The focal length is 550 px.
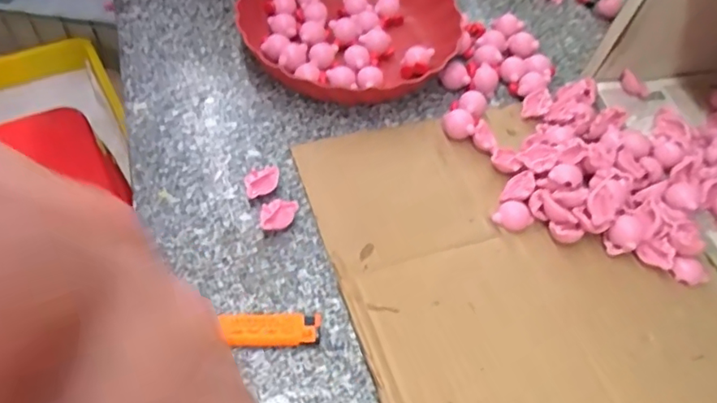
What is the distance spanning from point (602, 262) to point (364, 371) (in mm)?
232

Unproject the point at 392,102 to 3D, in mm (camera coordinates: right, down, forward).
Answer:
(36, -105, 584)

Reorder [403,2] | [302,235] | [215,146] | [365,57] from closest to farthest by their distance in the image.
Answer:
[302,235]
[215,146]
[365,57]
[403,2]

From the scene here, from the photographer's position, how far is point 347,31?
614 millimetres

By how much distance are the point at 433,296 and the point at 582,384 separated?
0.13 metres

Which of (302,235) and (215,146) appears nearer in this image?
(302,235)

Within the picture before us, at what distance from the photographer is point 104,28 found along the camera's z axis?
150.3cm

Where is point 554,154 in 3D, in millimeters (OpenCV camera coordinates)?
(182, -44, 517)

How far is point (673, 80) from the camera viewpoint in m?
0.64

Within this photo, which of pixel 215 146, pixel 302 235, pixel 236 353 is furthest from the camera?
pixel 215 146

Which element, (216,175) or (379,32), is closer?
(216,175)

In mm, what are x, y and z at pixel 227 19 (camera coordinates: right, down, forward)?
(-154, -214, 643)

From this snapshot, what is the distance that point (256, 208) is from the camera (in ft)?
1.61

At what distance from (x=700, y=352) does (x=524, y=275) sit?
0.477 feet

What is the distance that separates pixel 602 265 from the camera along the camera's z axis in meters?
0.48

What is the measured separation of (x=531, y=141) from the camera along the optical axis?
21.15 inches

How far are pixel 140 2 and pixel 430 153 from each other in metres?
0.39

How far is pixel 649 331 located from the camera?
1.465 feet

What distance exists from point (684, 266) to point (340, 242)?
29.5 cm

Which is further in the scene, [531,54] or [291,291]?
[531,54]

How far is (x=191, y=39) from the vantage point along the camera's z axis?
62.3 cm

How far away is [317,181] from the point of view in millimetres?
521

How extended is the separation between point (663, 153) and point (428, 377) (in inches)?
12.67
